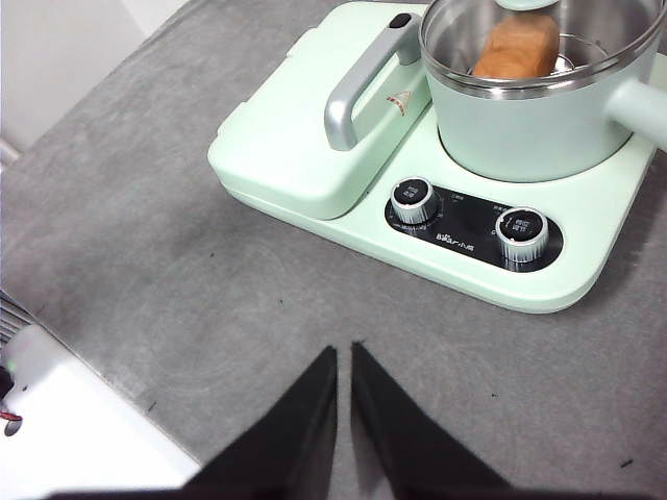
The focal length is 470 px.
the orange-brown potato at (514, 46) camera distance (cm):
31.9
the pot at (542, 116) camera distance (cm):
30.2
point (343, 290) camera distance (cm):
42.0
